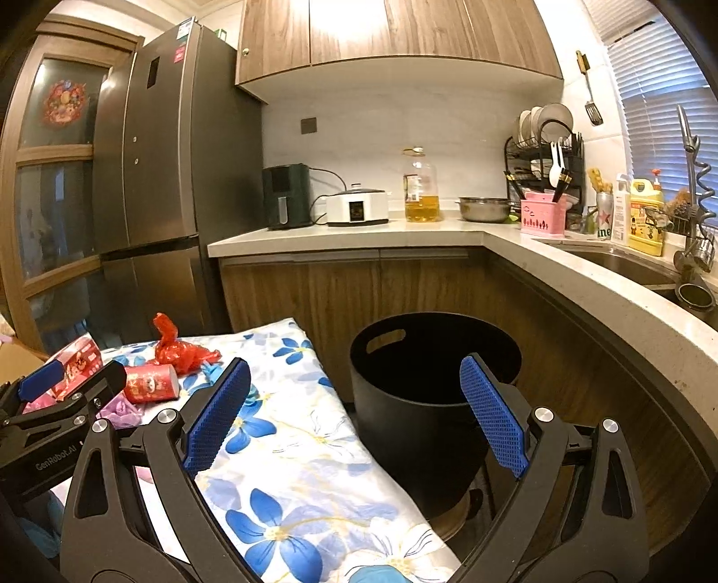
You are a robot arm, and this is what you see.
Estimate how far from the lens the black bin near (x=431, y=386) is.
approximately 44.5 centimetres
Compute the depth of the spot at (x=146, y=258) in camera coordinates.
approximately 84.2 centimetres
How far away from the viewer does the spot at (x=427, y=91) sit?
approximately 111.9 centimetres
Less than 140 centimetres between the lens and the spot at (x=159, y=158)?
yes
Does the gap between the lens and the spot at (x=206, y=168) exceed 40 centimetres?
yes
